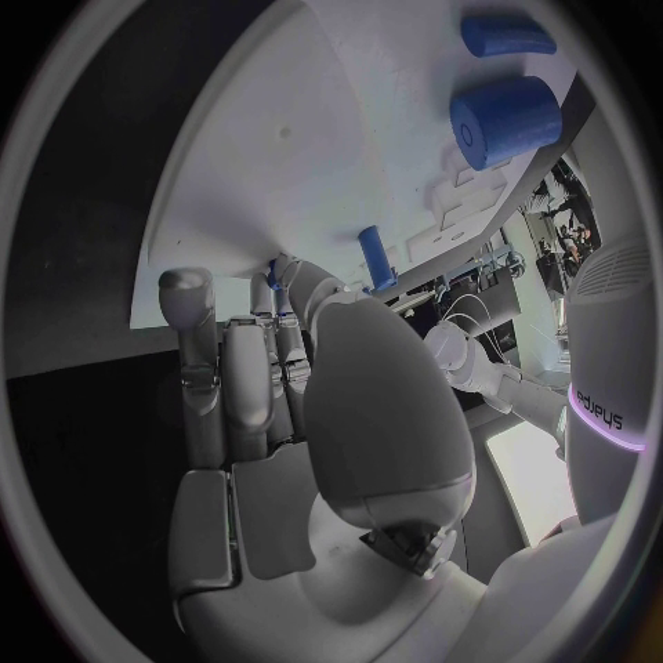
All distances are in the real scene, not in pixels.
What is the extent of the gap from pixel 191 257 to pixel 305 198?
0.06m

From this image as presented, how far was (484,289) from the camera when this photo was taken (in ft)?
4.06

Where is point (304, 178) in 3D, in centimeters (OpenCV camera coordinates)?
(-0.9, -5.2, 6.9)

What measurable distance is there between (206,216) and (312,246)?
0.07 meters

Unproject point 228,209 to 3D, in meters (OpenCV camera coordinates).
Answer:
(-0.040, -0.040, 0.064)

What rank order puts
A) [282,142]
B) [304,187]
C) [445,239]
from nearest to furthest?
[282,142], [304,187], [445,239]

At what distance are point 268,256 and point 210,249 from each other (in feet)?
0.13

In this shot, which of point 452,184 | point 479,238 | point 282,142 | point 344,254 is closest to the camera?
point 282,142

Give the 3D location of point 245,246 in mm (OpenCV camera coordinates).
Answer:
(-44, -36, 90)

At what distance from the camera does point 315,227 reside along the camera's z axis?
0.342 feet

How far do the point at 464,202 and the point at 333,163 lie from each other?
4.83 inches

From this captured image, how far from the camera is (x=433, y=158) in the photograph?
3.53 inches

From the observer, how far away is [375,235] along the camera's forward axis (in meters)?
0.13

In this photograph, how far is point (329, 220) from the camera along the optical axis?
0.337 ft

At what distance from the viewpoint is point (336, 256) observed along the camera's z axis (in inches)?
6.01

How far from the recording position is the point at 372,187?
0.09 metres

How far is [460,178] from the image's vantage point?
0.306ft

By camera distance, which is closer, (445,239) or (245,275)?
(245,275)

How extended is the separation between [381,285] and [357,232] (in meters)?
0.04

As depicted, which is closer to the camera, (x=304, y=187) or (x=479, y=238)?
(x=304, y=187)

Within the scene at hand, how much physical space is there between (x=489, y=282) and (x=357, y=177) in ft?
5.92

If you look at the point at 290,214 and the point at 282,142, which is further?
the point at 290,214

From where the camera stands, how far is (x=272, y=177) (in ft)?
0.20
